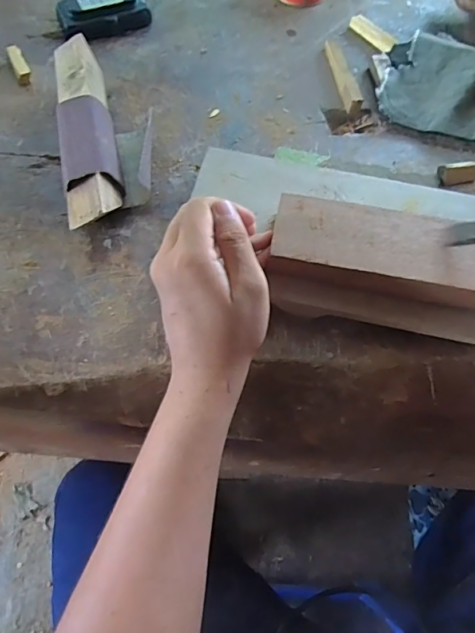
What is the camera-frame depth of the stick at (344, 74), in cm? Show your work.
Edge pixels: (329, 40), (356, 116)
True size parallel to the image plane ≈ 9.5 cm
Apparent size = √((356 − 329)² + (116 − 40)²) = 81 px
Focal length ≈ 430 px
Depth = focal length × true size ÷ apparent size = 430 × 9.5 ÷ 81 = 50.4 cm
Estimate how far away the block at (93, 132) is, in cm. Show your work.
Edge pixels: (73, 35), (98, 218)
True size parallel to the image plane ≈ 17.9 cm
Apparent size = √((98 − 73)² + (218 − 35)²) = 185 px
Depth = focal length × true size ÷ apparent size = 430 × 17.9 ÷ 185 = 41.6 cm
